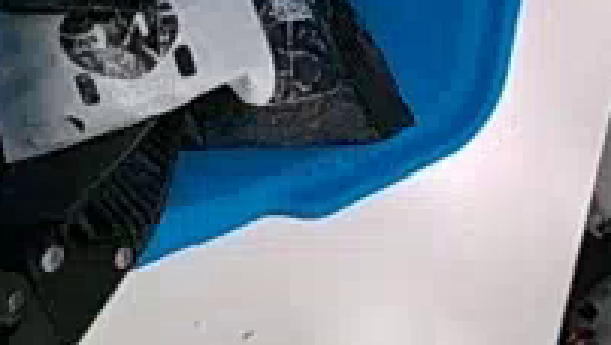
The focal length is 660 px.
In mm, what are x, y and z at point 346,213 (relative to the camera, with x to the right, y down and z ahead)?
(21, 20, 334)

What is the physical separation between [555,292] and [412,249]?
8.52 inches

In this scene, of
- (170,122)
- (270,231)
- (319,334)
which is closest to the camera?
(170,122)

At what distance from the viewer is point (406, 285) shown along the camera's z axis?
0.400 m

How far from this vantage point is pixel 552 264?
0.501 metres

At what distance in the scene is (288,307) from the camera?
1.146ft

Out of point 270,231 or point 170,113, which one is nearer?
point 170,113

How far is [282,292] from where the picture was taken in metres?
0.340

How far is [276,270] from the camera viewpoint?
329 millimetres

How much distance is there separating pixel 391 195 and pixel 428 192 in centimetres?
2.6

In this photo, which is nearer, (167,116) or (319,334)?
(167,116)

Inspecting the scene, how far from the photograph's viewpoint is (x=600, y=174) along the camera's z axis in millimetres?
2214

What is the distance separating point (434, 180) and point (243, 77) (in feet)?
0.676

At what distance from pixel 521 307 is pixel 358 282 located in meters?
0.204

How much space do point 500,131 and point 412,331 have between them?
150 millimetres

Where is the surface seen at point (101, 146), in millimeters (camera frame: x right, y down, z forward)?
(-50, -7, 173)

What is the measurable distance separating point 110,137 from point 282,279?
0.577ft

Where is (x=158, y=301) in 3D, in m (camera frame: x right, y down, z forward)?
(-0.060, 0.054, 0.299)

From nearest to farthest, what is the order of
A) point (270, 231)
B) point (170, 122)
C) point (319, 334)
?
point (170, 122) → point (270, 231) → point (319, 334)

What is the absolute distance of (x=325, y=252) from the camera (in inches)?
13.46

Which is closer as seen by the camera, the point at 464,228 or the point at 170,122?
the point at 170,122

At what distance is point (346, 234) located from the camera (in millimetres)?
343

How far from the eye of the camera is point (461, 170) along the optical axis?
1.196 feet
